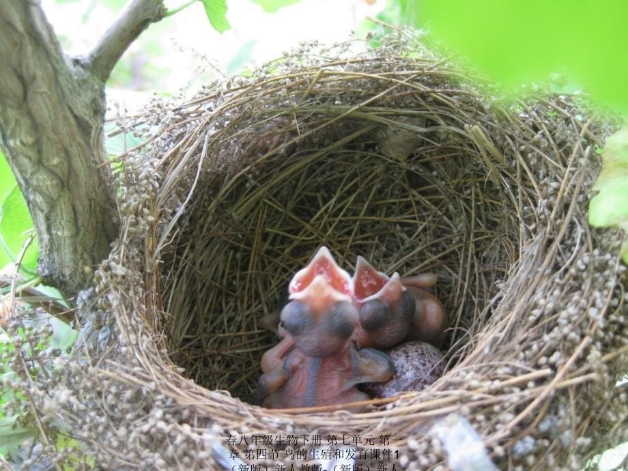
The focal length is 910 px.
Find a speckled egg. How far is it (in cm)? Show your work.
Position in the image: (409, 369)
Edge pixels: (369, 394), (439, 351)
Span in pixels = sqrt((439 - 369)^2 + (394 - 351)^2) = 82 px
Physical span: about 2.0 cm
Depth = focal length * physical span / span in pixels = 910 * 2.0 / 82 = 22.2 cm
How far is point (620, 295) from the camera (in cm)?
17.7
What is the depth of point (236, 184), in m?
0.24
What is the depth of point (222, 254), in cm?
24.5
